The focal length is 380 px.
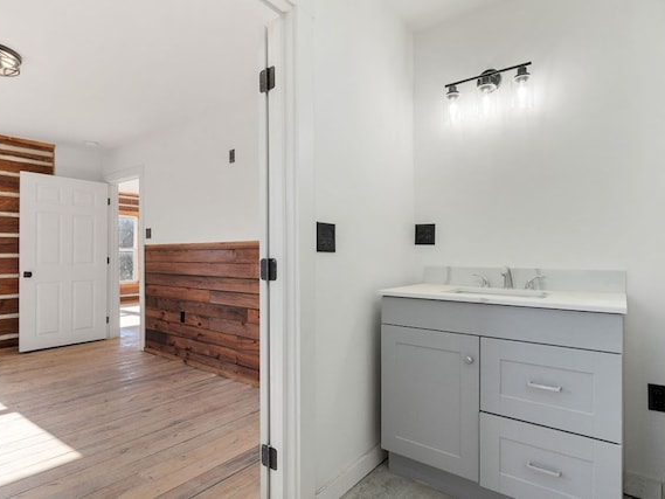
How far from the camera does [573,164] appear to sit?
189 cm

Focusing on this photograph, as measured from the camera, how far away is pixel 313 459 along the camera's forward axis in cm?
157

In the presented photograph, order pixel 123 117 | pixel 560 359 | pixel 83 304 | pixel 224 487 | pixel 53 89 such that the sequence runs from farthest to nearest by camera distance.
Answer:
1. pixel 83 304
2. pixel 123 117
3. pixel 53 89
4. pixel 224 487
5. pixel 560 359

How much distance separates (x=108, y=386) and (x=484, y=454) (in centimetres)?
301

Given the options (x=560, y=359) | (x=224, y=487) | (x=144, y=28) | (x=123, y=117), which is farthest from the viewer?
(x=123, y=117)

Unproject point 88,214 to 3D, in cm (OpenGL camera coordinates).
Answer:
(-305, 44, -484)

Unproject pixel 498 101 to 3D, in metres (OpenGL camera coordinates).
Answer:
(0.92, 0.82, -2.11)

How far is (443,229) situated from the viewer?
2291mm

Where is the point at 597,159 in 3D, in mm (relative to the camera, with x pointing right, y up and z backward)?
(1279, 433, -1829)

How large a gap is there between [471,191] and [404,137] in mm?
513

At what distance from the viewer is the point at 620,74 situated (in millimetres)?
1783

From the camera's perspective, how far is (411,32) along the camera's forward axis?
240 cm

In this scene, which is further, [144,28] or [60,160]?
[60,160]

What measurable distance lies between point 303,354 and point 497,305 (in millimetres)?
822

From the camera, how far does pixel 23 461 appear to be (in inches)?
81.8

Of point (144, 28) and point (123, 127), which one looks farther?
point (123, 127)

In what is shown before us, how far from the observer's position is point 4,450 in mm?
2183

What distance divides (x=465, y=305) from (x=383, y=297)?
407 mm

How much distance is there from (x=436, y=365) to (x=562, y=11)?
188cm

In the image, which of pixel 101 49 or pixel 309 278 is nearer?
pixel 309 278

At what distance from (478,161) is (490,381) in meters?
1.22

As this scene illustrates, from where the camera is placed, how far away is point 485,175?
2.15 meters

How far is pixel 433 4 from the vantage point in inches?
83.8
